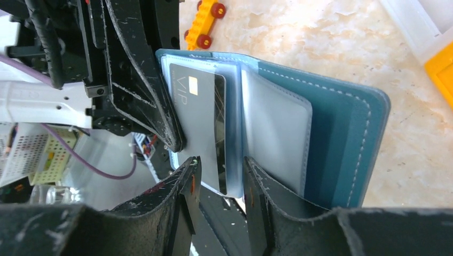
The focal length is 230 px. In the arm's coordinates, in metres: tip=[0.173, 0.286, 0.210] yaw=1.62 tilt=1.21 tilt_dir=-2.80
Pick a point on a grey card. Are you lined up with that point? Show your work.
Grey card: pixel (200, 122)
Spot straight below the gripper: (220, 161)
Gap right in the picture ≈ -0.008 m
Gap up in the picture ≈ 0.024 m
Picture right, in the arm's axes = (cos(yaw), sin(yaw)) = (cos(1.62), sin(1.62)) = (-0.049, 0.999)
Picture up, in the arm's axes = (-sin(yaw), cos(yaw)) = (-0.999, -0.049)
Move = gap right × picture right + gap up × picture up = -0.008 × (-0.049, 0.999) + 0.024 × (-0.999, -0.049) = (-0.024, -0.009) m
Goal = tip + move = (0.173, 0.286) + (-0.024, -0.009) = (0.149, 0.277) m
Length of the move = √((-0.024)² + (-0.009)²) = 0.026 m
Lined up (within 0.02 m)? 0.026 ≥ 0.02, so no
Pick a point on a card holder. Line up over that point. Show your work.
Card holder: pixel (331, 122)
Spot straight below the gripper: (220, 161)
Gap right in the picture ≈ 0.073 m
Gap up in the picture ≈ 0.009 m
Picture right, in the arm's axes = (cos(yaw), sin(yaw)) = (cos(1.62), sin(1.62)) = (-0.049, 0.999)
Picture up, in the arm's axes = (-sin(yaw), cos(yaw)) = (-0.999, -0.049)
Move = gap right × picture right + gap up × picture up = 0.073 × (-0.049, 0.999) + 0.009 × (-0.999, -0.049) = (-0.013, 0.072) m
Goal = tip + move = (0.173, 0.286) + (-0.013, 0.072) = (0.160, 0.358) m
Length of the move = √((-0.013)² + 0.072²) = 0.073 m
Lined up before the move (within 0.02 m)? 0.073 ≥ 0.02, so no
